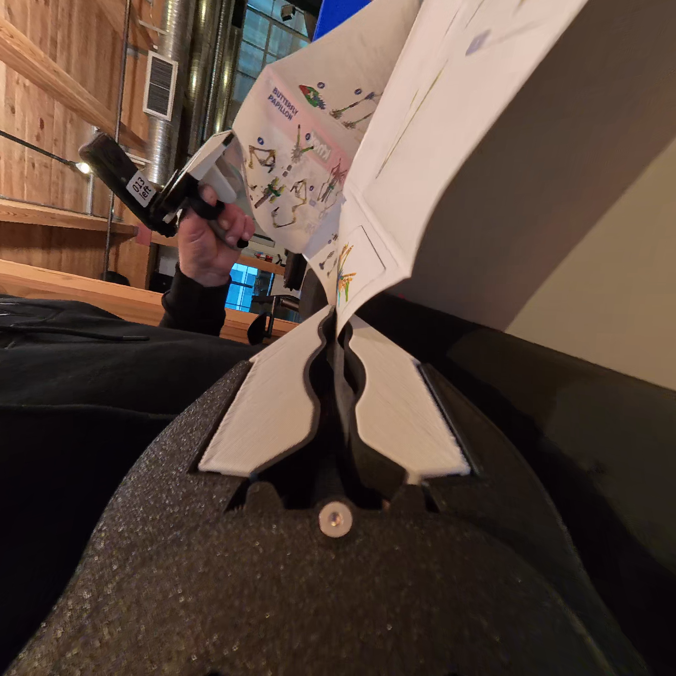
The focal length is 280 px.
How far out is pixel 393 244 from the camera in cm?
11.5

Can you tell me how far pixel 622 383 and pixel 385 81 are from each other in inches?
10.57

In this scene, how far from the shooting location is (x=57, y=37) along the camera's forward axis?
290.1cm

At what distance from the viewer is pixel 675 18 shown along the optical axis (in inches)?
3.73

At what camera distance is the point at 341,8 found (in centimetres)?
40.1

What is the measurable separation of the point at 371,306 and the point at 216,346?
0.20m

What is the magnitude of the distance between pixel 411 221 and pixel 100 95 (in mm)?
5710

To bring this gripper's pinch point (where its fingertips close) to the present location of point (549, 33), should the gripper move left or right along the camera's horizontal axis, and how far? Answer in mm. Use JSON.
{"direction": "right", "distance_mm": 53}

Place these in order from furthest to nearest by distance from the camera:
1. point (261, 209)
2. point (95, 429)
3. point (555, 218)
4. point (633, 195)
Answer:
point (261, 209) → point (95, 429) → point (555, 218) → point (633, 195)

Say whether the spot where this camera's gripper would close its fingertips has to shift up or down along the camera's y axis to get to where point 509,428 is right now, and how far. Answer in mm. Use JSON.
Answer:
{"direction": "down", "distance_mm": 50}

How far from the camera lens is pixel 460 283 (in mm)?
169

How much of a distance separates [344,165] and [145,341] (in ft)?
0.92

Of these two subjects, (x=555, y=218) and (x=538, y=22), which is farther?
(x=555, y=218)

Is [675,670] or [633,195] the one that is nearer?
[675,670]

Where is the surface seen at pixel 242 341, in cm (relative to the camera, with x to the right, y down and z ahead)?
(-28.2, 1.0, 83.2)

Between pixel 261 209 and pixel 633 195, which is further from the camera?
pixel 261 209

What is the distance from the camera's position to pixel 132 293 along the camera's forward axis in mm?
793

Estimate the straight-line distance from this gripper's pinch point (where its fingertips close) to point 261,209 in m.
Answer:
0.24

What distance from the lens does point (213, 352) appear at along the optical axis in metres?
0.32

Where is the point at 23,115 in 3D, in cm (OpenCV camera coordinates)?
(-299.9, -212.2, 270.7)

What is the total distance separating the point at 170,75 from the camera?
3697mm

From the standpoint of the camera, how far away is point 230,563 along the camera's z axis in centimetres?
4.6

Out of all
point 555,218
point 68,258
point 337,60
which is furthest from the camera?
point 68,258

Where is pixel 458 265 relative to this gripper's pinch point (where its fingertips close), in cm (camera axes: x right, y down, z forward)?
(7.3, -2.9, 2.2)

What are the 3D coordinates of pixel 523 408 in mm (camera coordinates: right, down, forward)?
(69, 27, 106)
